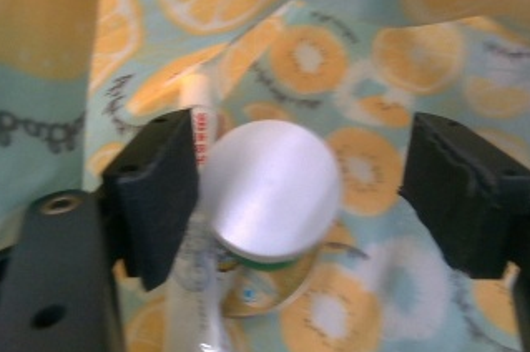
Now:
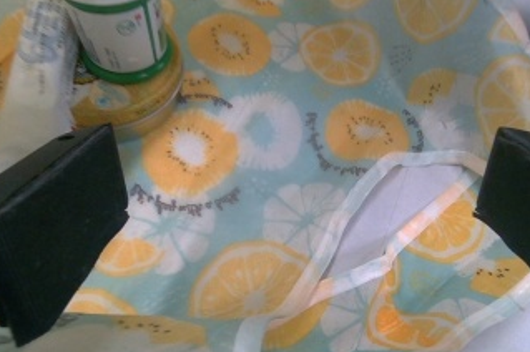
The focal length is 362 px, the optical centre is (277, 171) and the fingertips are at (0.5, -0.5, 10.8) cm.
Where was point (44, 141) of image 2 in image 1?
out of view
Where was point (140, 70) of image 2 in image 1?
[286, 256]
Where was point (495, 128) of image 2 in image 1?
out of view
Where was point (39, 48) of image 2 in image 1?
[196, 273]
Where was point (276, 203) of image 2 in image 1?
out of view
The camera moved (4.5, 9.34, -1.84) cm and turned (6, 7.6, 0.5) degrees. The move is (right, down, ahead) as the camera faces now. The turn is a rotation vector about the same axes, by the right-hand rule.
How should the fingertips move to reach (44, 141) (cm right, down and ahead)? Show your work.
In image 1: out of view, so can't triangulate
Depth ≈ 12.4 cm
Right of the camera = (x − centre x) × depth / focal length = (44 − 277) × 12.4 / 362 = -8.0 cm
Down from the camera = (y − centre y) × depth / focal length = (141 − 171) × 12.4 / 362 = -1.0 cm
Offset = (right, down, depth) − fingertips = (-8.0, -1.0, 12.4) − (0.5, -0.5, 10.8) = (-8.5, -0.5, 1.6) cm
Between the fingers? no
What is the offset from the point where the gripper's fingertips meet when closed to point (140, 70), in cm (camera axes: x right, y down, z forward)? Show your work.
In image 1: (286, 256)
Lens distortion: small
Corrected for the turn = (286, 256) rotated by (-6, -7.6, -0.5) degrees = (238, 298)
Parallax in y = 298 − 70 = 228 px
Pixels from centre = 298 − 171 = 127 px
Depth = (focal length × move down − pixels from centre × move ahead) / parallax = (362 × 9.34 − 127 × (-1.84)) / 228 = (3381.08 − (-233.68)) / 228 = 3614.76 / 228 = 15.9 cm
Right of the camera = (x − centre x) × depth / focal length = (140 − 277) × 15.9 / 362 = -6.0 cm
Down from the camera = (y − centre y) × depth / focal length = (70 − 171) × 15.9 / 362 = -4.4 cm
Offset = (right, down, depth) − fingertips = (-6.0, -4.4, 15.9) − (0.5, -0.5, 10.8) = (-6.5, -3.9, 5.1) cm
Between the fingers? no
